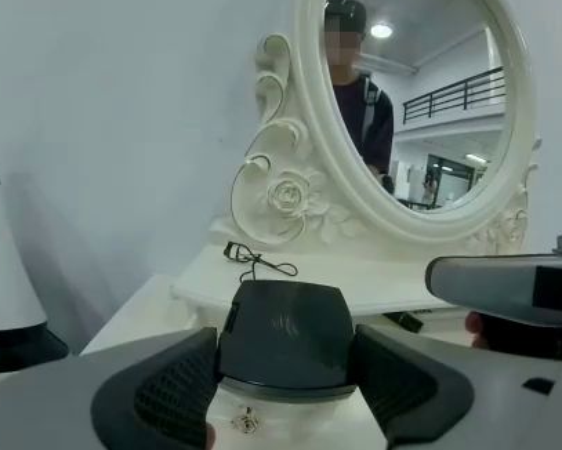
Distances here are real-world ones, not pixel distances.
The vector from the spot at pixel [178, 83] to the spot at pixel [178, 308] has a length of 36.2 centimetres.
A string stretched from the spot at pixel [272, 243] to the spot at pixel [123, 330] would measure 25.6 centimetres.
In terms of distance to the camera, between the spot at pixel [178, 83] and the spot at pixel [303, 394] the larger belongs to the spot at pixel [178, 83].
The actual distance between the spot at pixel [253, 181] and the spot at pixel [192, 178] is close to 11.3 centimetres.
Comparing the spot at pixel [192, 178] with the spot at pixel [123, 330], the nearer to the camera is the spot at pixel [123, 330].
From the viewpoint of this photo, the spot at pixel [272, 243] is 32.5 centimetres away.
